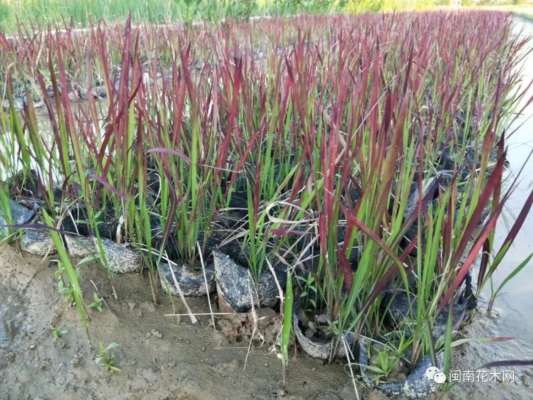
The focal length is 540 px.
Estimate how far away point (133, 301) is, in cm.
95.1
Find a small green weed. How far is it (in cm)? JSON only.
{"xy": [107, 357], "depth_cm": 82.1}
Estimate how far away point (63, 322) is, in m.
0.894
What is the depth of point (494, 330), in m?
0.925
